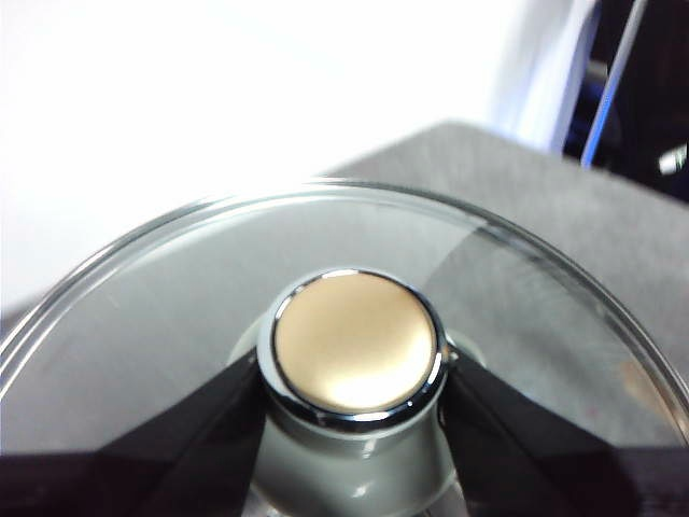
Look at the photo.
<question>Estimate, in the real 3D scene, the distance from the spot at pixel <277, 288> to the spot at pixel <477, 176>. (Unit: centimetres) Roughly is fine.</question>
<answer>Roughly 45 cm.</answer>
<question>Quick one: the spot at pixel <582, 209> nearer the lens than the spot at pixel <92, 334>?</question>
<answer>no</answer>
<question>Find the distance between the spot at pixel <178, 172> and the camera. (Unit: centimetres) Roughly is fine.</question>
<answer>The depth is 66 cm.</answer>
